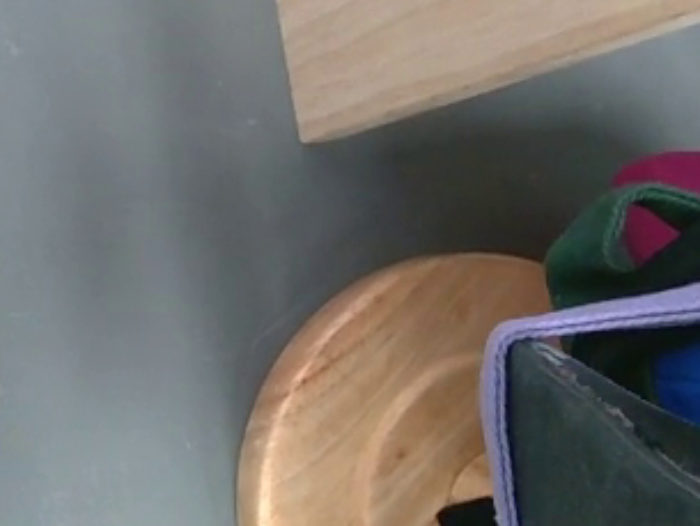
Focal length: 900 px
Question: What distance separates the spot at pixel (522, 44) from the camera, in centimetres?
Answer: 18.5 cm

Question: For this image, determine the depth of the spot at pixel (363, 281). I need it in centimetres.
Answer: 28.9 cm

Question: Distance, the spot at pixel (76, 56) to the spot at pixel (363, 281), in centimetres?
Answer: 11.3 cm

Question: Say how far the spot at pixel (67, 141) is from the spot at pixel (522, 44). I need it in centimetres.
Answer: 13.8 cm

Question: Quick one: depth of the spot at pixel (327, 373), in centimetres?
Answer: 27.3 cm

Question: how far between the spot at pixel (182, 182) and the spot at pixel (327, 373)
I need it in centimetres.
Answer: 7.3 cm

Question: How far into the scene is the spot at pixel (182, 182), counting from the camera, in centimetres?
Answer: 27.2 cm

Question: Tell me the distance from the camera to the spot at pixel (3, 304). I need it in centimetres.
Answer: 24.9 cm

